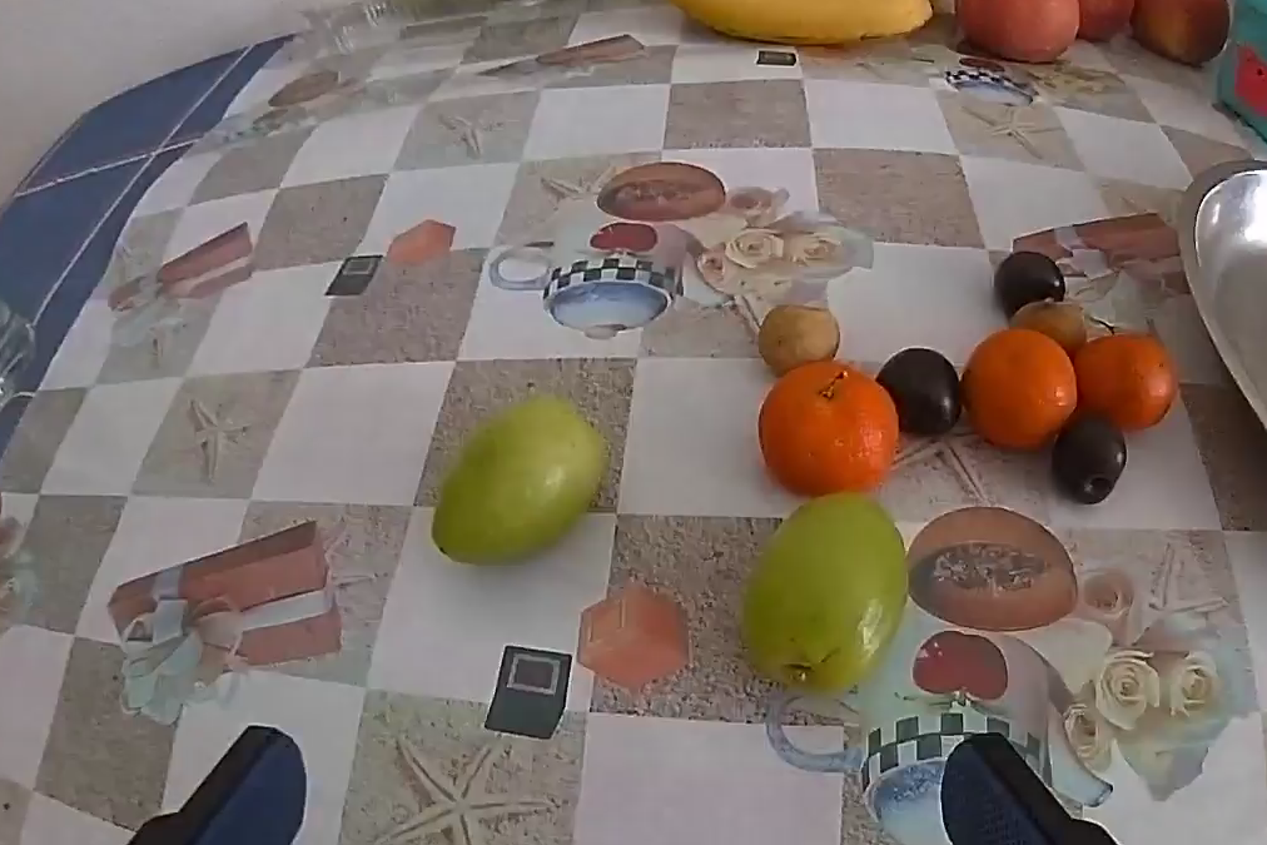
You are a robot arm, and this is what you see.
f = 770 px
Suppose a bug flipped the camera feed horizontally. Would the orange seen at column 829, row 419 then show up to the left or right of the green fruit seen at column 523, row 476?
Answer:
left
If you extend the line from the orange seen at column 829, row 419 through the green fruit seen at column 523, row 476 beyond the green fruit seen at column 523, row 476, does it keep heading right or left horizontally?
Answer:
left
